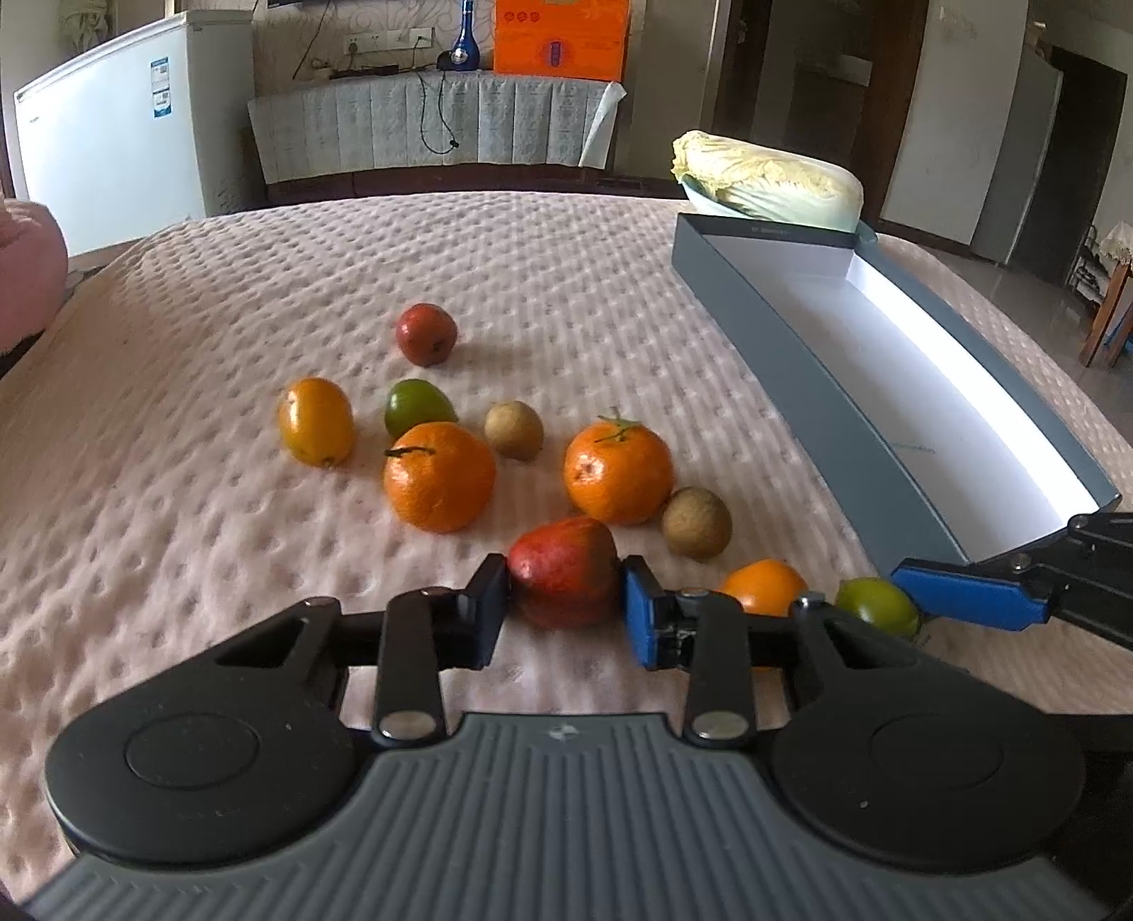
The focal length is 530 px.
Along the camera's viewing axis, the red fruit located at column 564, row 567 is 13.8 cm out.
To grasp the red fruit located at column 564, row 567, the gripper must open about 3.0 cm.
